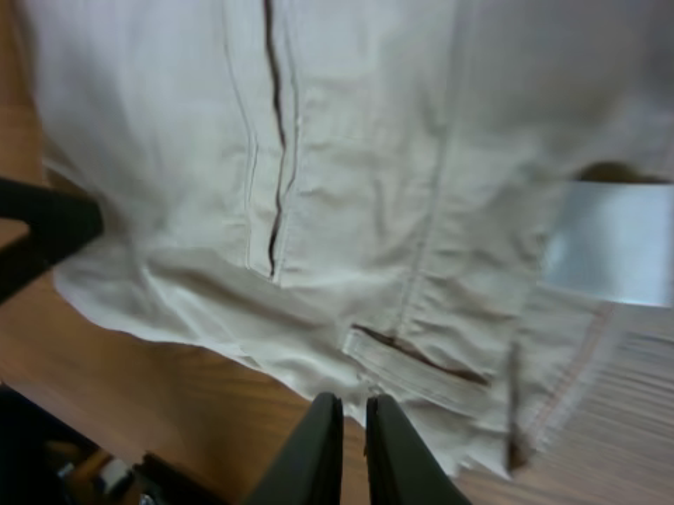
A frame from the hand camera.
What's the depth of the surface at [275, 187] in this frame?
approx. 22.0 cm
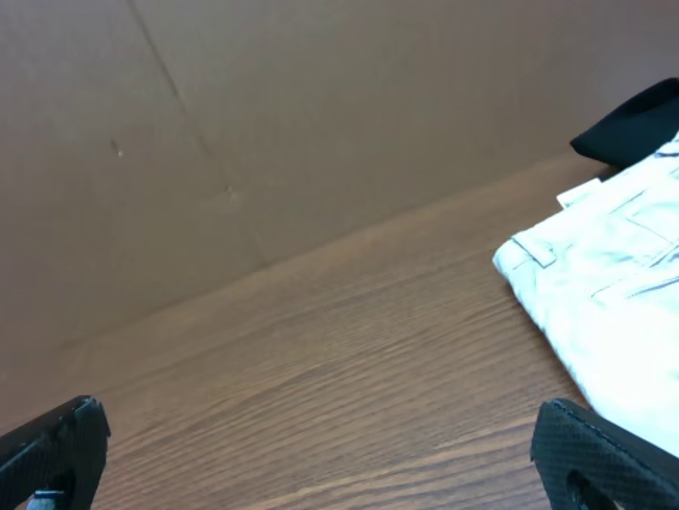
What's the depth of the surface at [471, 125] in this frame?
approx. 58.4 cm
